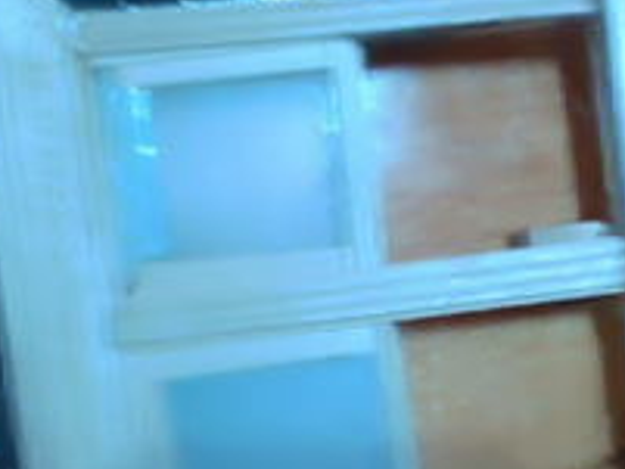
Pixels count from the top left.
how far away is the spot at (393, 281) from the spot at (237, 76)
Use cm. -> Roughly 5.8 centimetres.
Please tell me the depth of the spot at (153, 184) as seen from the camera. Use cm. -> Roughly 31.7 centimetres.
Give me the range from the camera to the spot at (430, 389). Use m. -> Roughly 0.340 metres.
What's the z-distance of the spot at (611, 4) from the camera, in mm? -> Roughly 304 millimetres.
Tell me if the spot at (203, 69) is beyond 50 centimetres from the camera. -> No.
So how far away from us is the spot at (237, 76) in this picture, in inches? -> Roughly 12.5 inches.
